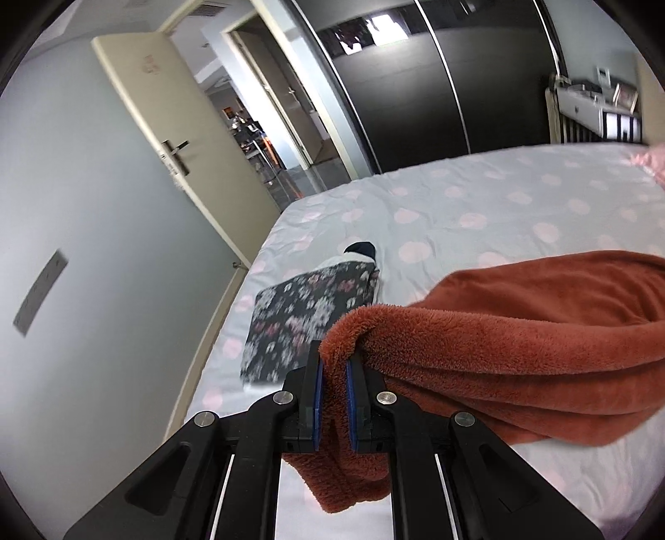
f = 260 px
Prompt: Say the depth of the dark-toed sock at (360, 249). I need it in mm.
Response: 576 millimetres

Prompt: What distance is the open cream door at (166, 137) from the camera at, in mm?
Response: 1068 millimetres

Prompt: What's the depth to the spot at pixel (283, 159), in mm?
Response: 2749 millimetres

Prompt: how much behind the spot at pixel (446, 404) is the spot at pixel (152, 119)
I need it in mm.
Response: 852 millimetres

Prompt: At what distance from the camera does the spot at pixel (176, 335) appear, in mm?
Response: 1162 millimetres

Prompt: How much farther from the viewer is the spot at pixel (323, 107) than the spot at pixel (520, 224), in mm?
Response: 968 millimetres

Prompt: How much distance separates the camera from the spot at pixel (435, 347), in mm?
Response: 96 millimetres

